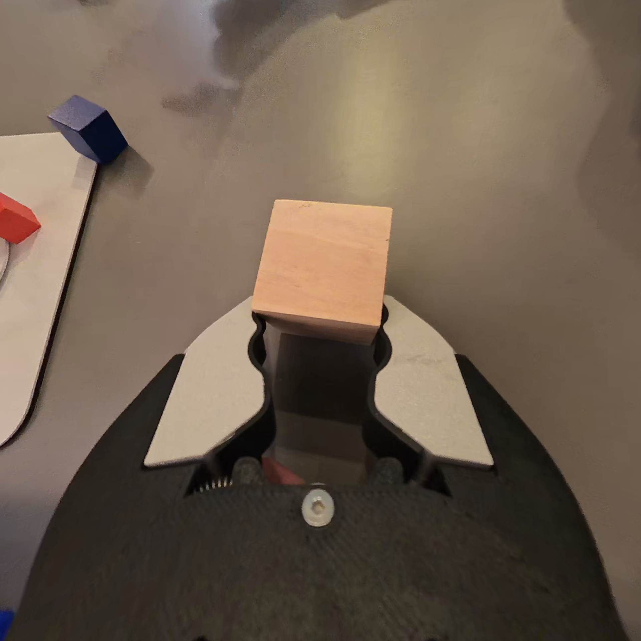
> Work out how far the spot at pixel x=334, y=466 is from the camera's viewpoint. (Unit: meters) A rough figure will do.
0.13 meters.
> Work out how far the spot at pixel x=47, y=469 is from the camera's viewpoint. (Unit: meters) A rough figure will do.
0.15 meters.
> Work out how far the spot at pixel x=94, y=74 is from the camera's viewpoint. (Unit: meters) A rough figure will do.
0.22 meters.
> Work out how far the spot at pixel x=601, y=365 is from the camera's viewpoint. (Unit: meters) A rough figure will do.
0.13 meters.
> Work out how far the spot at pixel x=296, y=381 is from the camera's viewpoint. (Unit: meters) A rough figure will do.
0.15 meters.
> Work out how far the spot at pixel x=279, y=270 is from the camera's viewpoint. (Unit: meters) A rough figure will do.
0.11 meters.
